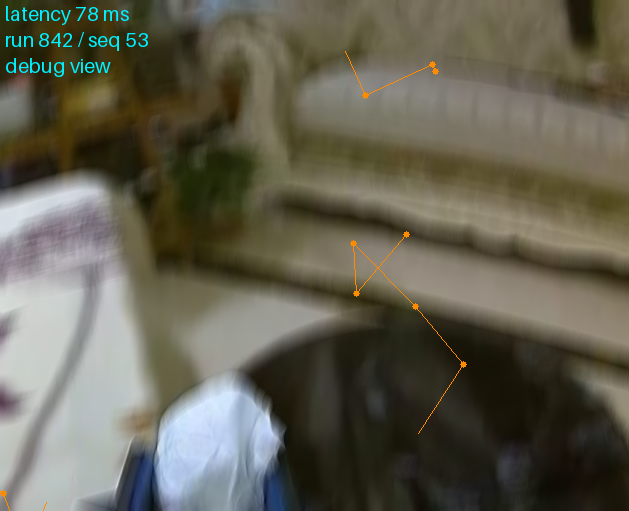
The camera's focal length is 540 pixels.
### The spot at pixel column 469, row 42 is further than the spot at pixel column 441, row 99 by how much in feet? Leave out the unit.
1.3

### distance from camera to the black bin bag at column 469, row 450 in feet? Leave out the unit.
1.2

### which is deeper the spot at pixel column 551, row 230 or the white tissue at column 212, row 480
spot at pixel column 551, row 230

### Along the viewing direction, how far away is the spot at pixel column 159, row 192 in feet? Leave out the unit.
4.8

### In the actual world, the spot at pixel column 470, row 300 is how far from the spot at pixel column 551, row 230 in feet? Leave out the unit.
1.1

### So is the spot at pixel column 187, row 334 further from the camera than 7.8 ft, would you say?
no

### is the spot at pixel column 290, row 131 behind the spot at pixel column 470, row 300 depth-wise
yes

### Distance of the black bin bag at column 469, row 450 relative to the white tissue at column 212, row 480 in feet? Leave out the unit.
1.0

